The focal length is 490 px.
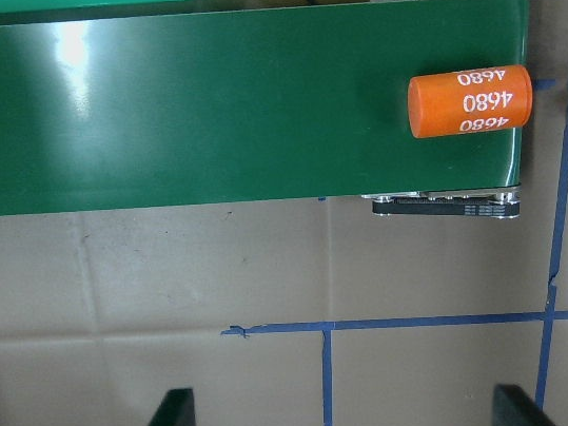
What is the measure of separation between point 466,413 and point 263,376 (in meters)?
0.236

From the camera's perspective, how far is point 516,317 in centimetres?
51.2

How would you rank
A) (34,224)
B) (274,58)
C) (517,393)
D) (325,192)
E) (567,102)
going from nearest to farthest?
(517,393), (274,58), (325,192), (567,102), (34,224)

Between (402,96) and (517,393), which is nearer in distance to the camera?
(517,393)

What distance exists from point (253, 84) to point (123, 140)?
0.375ft

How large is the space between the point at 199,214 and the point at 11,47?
0.686 ft

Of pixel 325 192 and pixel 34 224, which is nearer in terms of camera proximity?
pixel 325 192

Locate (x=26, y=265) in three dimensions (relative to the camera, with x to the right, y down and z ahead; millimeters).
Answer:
(-263, 54, 512)

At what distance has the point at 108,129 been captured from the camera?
0.398 meters

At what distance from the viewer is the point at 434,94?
1.162ft

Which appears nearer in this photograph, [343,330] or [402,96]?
[402,96]

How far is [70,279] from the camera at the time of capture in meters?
0.515

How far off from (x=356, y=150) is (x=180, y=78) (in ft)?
0.494

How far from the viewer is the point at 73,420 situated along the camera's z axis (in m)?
0.563

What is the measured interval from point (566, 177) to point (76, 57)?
456 millimetres

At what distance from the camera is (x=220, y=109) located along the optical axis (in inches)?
15.43

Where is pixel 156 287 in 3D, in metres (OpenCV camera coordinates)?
(-0.133, 0.078, 0.515)

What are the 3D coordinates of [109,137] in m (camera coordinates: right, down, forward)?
(-0.141, -0.061, 0.400)

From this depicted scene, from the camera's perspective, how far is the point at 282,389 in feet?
1.784

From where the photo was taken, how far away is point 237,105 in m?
0.391

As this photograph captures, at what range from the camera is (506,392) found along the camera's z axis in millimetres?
134

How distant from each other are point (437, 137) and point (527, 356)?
293 mm

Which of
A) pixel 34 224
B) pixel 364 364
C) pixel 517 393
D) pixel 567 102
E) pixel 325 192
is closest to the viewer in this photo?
pixel 517 393
